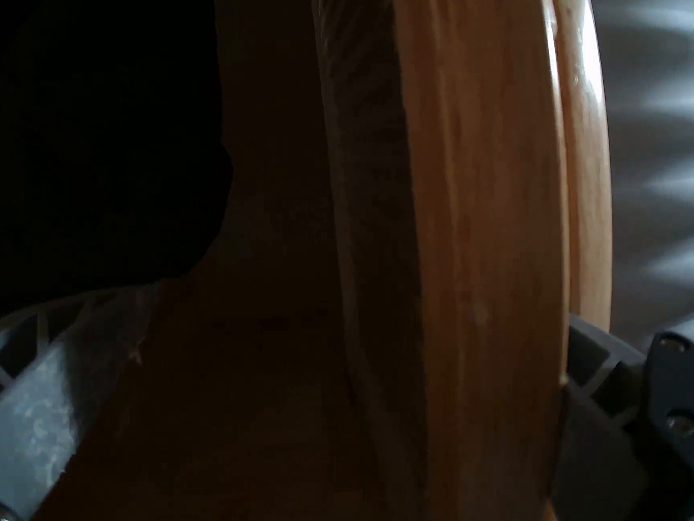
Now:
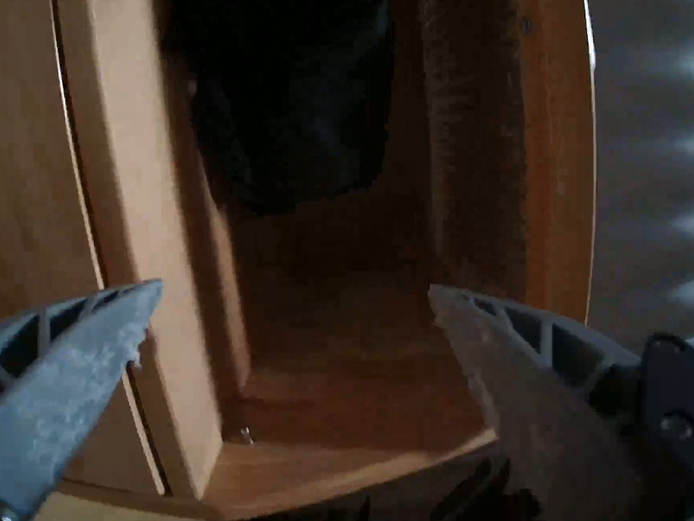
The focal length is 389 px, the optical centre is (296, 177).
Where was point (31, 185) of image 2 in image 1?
out of view
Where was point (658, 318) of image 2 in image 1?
hidden
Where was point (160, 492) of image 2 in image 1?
out of view
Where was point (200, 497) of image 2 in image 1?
out of view
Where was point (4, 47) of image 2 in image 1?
out of view
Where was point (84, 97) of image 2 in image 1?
out of view
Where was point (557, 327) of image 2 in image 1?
on the gripper
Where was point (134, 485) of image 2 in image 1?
out of view
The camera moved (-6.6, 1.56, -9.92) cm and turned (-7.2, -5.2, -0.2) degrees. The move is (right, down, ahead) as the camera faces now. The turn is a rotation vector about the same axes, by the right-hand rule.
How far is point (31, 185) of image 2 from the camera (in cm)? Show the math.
Same point in image 1: out of view, so can't triangulate
Estimated depth ≈ 13.0 cm
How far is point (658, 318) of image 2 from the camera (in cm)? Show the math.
Same point in image 1: hidden, so can't triangulate
Estimated depth ≈ 106.2 cm
